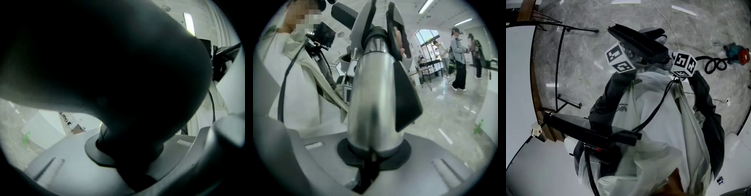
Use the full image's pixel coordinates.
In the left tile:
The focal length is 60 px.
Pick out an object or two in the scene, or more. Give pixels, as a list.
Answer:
- dark nozzle [115, 57]

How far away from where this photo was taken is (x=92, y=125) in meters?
3.732
